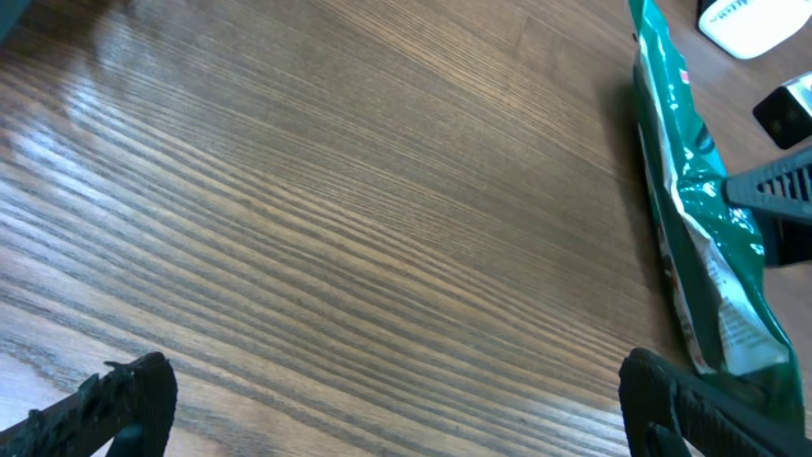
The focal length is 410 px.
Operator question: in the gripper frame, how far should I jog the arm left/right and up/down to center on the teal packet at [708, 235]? Move 20.0 centimeters to the right and 5.0 centimeters down.
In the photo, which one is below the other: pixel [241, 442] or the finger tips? Pixel [241, 442] appears below the finger tips in the photo.
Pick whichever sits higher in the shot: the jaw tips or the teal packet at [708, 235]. The teal packet at [708, 235] is higher in the shot.
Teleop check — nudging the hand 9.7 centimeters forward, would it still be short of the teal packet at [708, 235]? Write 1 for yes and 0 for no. 1
